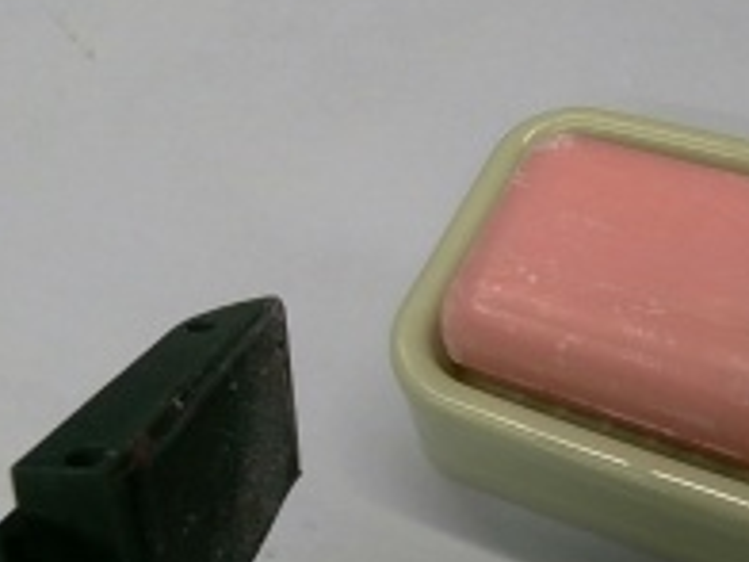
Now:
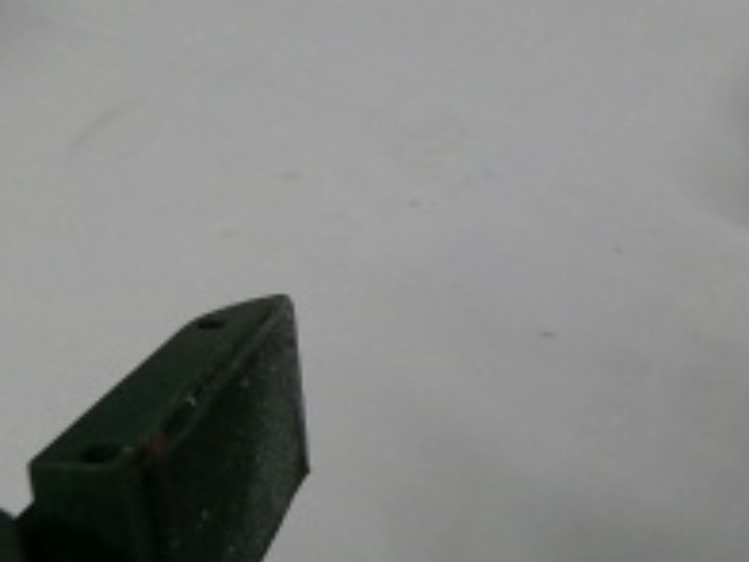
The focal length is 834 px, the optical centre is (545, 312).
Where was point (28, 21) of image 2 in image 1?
out of view
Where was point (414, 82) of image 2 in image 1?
[76, 344]
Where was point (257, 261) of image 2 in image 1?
out of view
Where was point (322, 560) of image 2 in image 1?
out of view
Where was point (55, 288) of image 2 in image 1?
out of view
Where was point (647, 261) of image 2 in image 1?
out of view
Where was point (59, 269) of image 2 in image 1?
out of view
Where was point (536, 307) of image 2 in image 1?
out of view
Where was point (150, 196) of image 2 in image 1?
out of view
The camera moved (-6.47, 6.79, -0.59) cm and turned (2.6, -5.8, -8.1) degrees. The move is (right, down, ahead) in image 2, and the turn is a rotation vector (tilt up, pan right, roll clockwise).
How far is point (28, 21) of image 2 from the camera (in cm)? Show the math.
Same point in image 1: out of view, so can't triangulate
Depth ≈ 28.2 cm
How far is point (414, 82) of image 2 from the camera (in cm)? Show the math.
Same point in image 1: (76, 344)
Lens distortion: small
Without the rotation = (76, 344) rotated by (-2.6, 5.8, 8.1) degrees = (178, 322)
Shift in y = 322 - 82 = 240 px
Pixels from centre = 322 - 312 = 10 px
Depth = (focal length · move down - pixels from centre · move ahead) / shift = (834 · 6.79 - 10 · (-0.59)) / 240 = (5662.86 - (-5.9)) / 240 = 5668.76 / 240 = 23.6 cm
